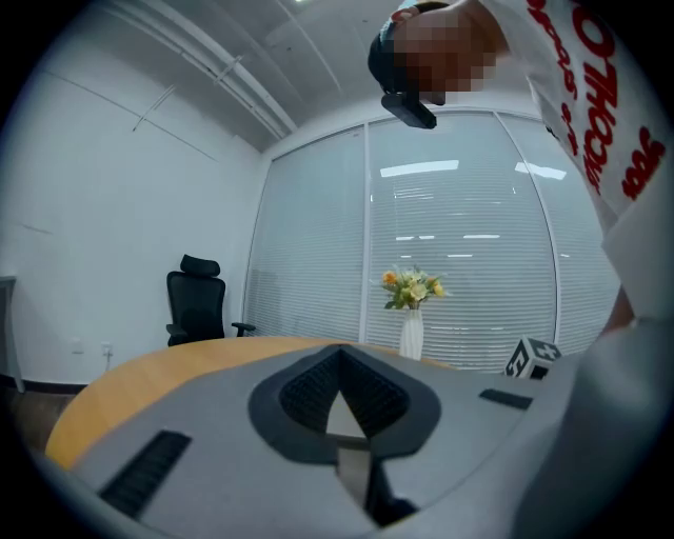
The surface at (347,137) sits 1.1m from the camera.
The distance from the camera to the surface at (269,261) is 1.2m.
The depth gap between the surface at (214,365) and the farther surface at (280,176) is 1.0m.
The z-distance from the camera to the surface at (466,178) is 0.7m.
